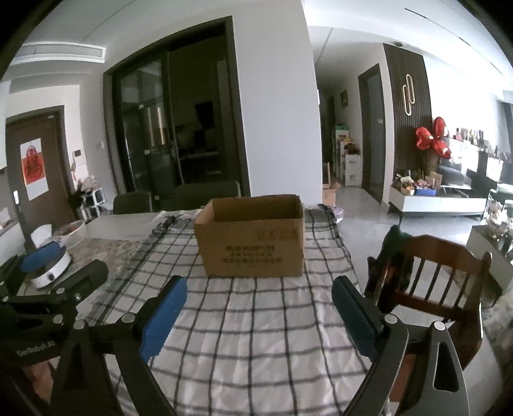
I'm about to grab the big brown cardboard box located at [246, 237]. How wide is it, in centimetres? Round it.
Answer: 22
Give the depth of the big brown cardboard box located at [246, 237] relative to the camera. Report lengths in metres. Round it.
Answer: 0.39
